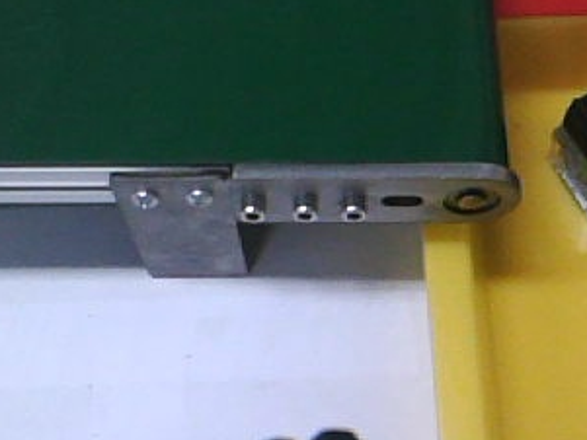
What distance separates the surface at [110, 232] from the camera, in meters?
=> It's about 0.348 meters away.
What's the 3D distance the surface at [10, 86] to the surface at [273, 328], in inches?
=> Estimated: 4.5 inches.
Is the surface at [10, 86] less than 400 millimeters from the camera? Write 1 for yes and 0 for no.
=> 1
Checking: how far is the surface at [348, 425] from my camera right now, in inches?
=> 12.1 inches, roughly.
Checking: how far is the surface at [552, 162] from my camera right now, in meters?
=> It's 0.343 meters away.
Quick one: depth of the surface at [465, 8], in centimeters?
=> The camera is 29.3 centimeters from the surface at [465, 8].
